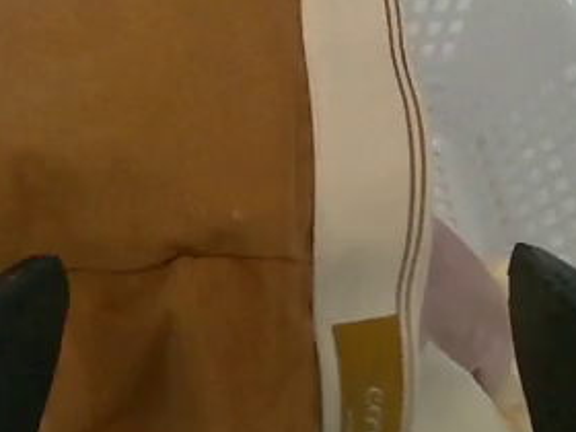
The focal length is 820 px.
Measure how far the basket near (556,79) and pixel (558,274) are from each other.
26cm
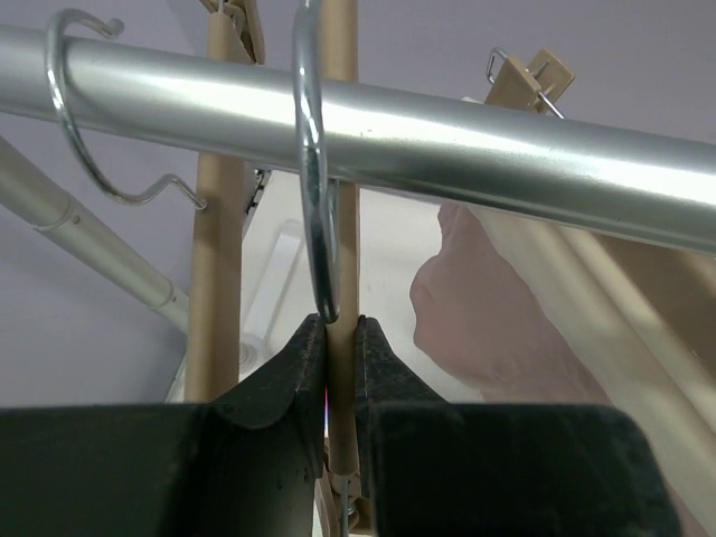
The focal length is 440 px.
Measure how far pixel (341,95) and pixel (582,332) are from each other.
15cm
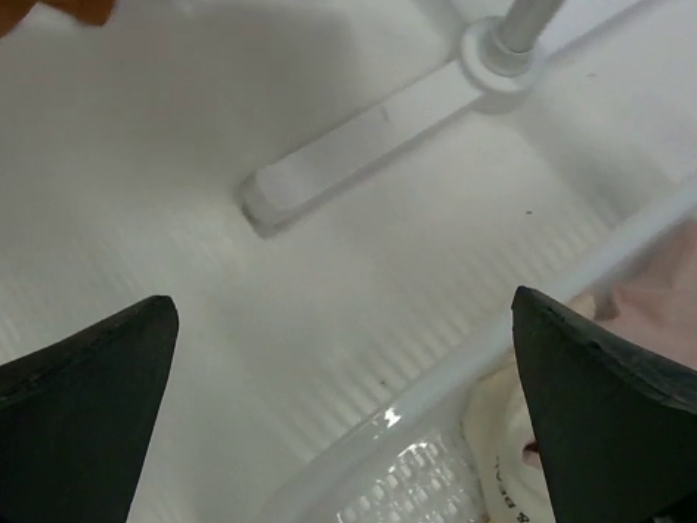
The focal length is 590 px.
Measure how far the pale cream fabric brief near (501,446) and the white perforated plastic basket near (383,508) are from each other.
8cm
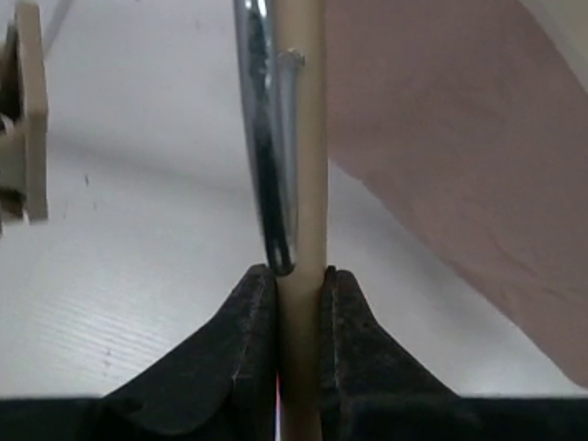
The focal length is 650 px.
Measure how far the chrome hook near (255,50) and pixel (168,383) are from each other.
6cm
